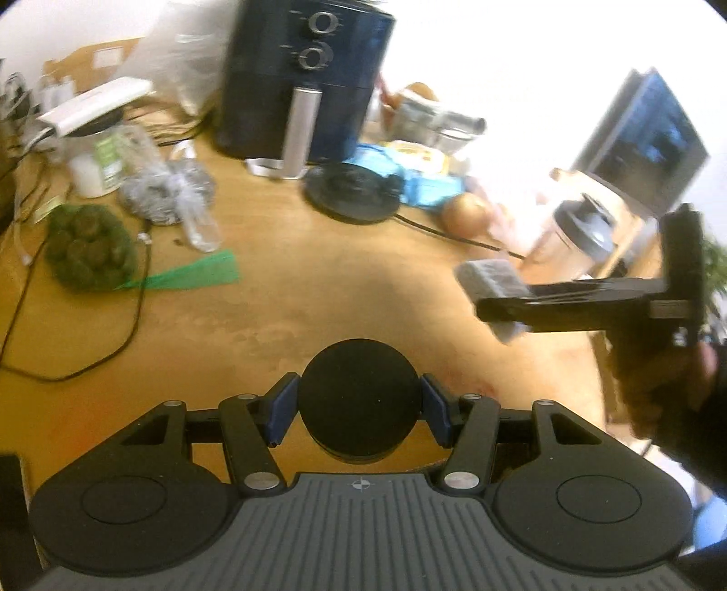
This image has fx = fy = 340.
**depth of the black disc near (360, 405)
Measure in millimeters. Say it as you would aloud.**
One hundred thirty-two millimetres.

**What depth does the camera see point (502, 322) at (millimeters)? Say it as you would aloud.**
Two hundred thirty-seven millimetres.

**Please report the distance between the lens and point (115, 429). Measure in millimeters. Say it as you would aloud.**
Two hundred nineteen millimetres.

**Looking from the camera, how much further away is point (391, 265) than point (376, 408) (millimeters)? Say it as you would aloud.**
Three hundred eight millimetres.

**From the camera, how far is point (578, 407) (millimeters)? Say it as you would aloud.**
Three hundred eighty-nine millimetres.

